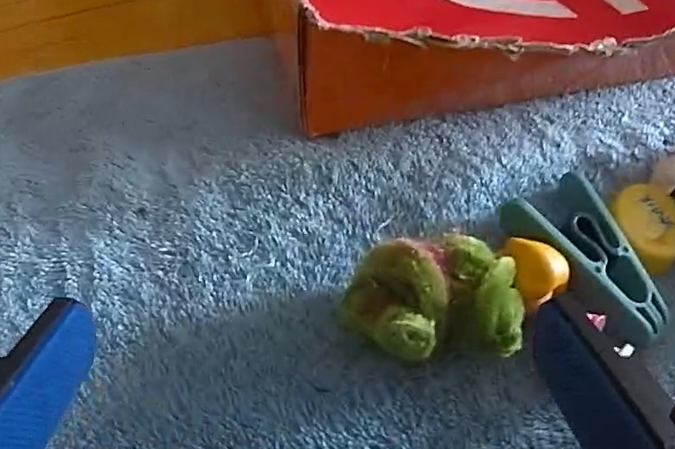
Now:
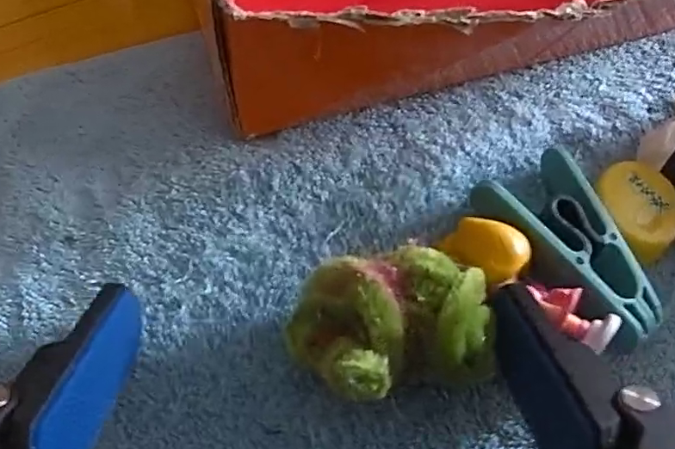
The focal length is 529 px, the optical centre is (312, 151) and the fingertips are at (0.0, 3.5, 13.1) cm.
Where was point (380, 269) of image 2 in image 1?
[429, 249]
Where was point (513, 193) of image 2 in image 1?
[538, 209]
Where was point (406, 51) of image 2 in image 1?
[457, 71]
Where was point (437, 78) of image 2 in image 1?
[480, 98]
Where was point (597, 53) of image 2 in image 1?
[623, 88]
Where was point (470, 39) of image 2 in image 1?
[514, 65]
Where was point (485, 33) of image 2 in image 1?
[527, 61]
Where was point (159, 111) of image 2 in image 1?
[228, 105]
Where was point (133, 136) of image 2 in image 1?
[205, 126]
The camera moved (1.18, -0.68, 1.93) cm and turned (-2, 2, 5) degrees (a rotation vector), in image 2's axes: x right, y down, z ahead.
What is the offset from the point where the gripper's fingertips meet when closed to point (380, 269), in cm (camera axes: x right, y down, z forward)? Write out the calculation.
Same point in image 1: (429, 249)
Lens distortion: small
With the camera's turn undone = (429, 249) rotated by (2, -2, -5) degrees = (416, 220)
Shift in y = 220 - 269 = -49 px
Pixels from centre = 220 - 151 = 69 px
Depth = (focal length * move down - pixels from centre * move ahead) / shift = (529 * (-0.68) - 69 * 1.93) / (-49) = (-359.72 - 133.17) / (-49) = -492.89 / (-49) = 10.1 cm
Right of the camera = (x - centre x) * depth / focal length = (380 - 312) * 10.1 / 529 = 1.3 cm
Down from the camera = (y - centre y) * depth / focal length = (269 - 151) * 10.1 / 529 = 2.3 cm
Offset = (right, down, depth) - fingertips = (1.3, 2.3, 10.1) - (0.0, 3.5, 13.1) = (1.3, -1.2, -3.0) cm
Would closing now pinch that exact spot? no
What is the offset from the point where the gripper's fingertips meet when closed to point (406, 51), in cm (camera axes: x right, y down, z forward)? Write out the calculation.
Same point in image 1: (457, 71)
Lens distortion: too large to triangulate
Depth: about 13.8 cm
Right of the camera = (x - centre x) * depth / focal length = (406 - 312) * 13.8 / 529 = 2.5 cm
Down from the camera = (y - centre y) * depth / focal length = (51 - 151) * 13.8 / 529 = -2.6 cm
Offset = (right, down, depth) - fingertips = (2.5, -2.6, 13.8) - (0.0, 3.5, 13.1) = (2.5, -6.1, 0.7) cm
Would closing now pinch that exact spot? no
